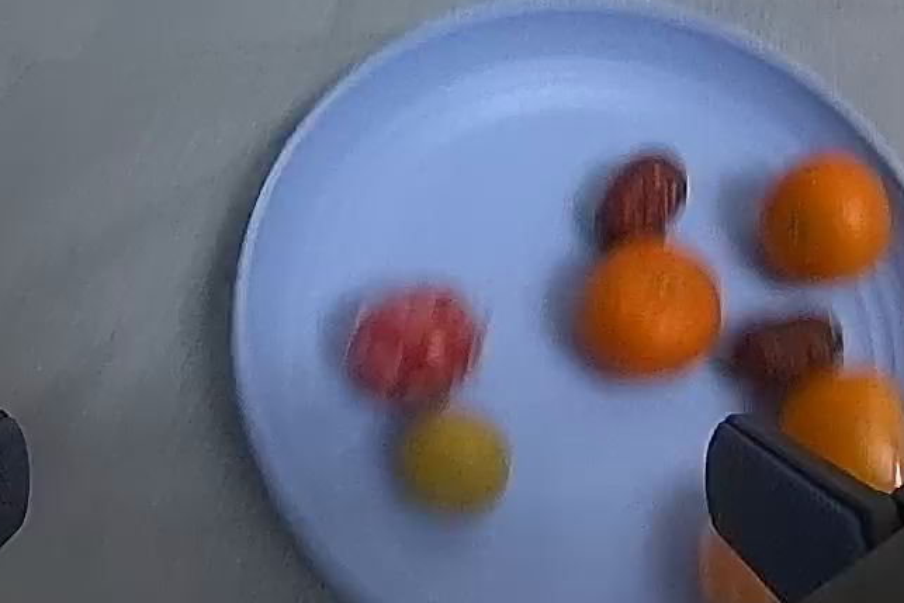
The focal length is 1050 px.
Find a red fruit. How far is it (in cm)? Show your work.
Position in the image: (416, 345)
Endpoints: (386, 401), (443, 287)
Size in the image = √((443 − 386)² + (401 − 287)²) = 127 px
Actual size ≈ 3.1 cm
Depth = focal length × actual size ÷ size in the image = 1050 × 3.1 ÷ 127 = 25.6 cm
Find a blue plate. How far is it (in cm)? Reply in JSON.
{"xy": [463, 153], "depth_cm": 29.4}
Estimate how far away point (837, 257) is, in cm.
26.7
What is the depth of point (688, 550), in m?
0.243
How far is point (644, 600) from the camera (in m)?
0.238
